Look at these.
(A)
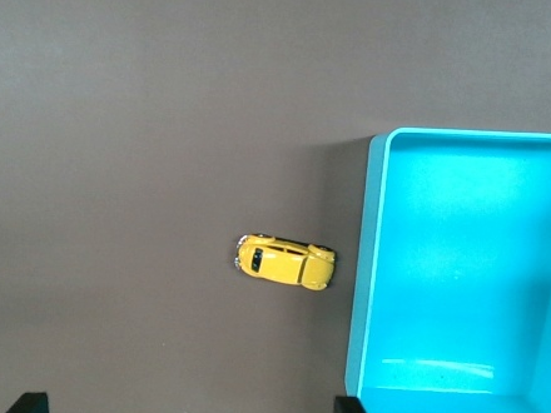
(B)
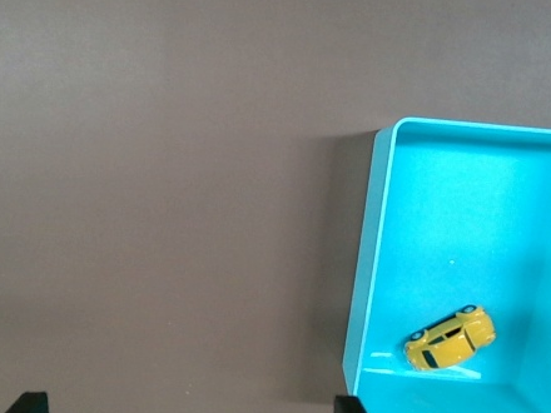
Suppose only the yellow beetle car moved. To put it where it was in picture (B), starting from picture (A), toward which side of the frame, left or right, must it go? Right.
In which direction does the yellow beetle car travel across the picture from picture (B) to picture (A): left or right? Left.
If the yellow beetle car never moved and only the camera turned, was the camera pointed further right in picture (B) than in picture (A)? No.
